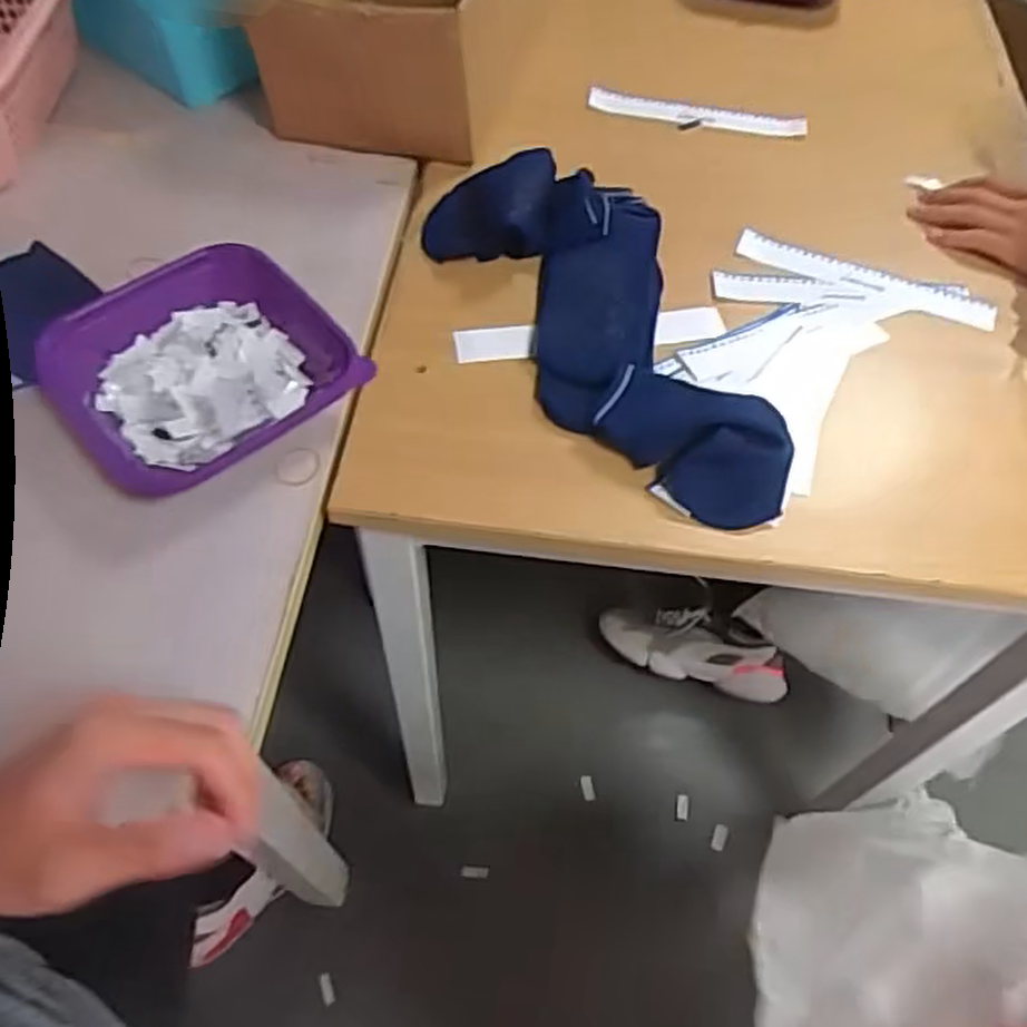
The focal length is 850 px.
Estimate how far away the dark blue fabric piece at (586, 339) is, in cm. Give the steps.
Opposite edges: (490, 166), (759, 527)
Physical span ≈ 35.0 cm
Span in the image = sqrt((759 - 490)^2 + (527 - 166)^2) = 450 px
Distance from the camera = focal length * physical span / span in the image = 850 * 35.0 / 450 = 66.1 cm
